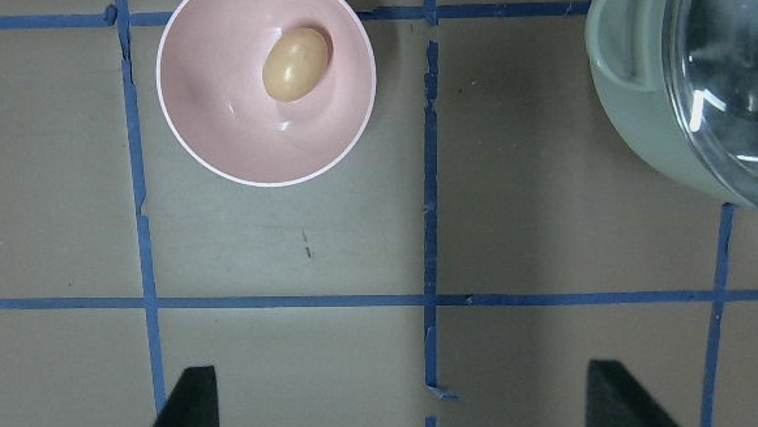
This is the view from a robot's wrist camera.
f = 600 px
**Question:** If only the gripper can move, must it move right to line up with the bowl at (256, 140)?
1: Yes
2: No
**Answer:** 2

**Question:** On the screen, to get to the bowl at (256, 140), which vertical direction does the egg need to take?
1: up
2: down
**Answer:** 2

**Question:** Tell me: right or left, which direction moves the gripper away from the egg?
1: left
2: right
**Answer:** 2

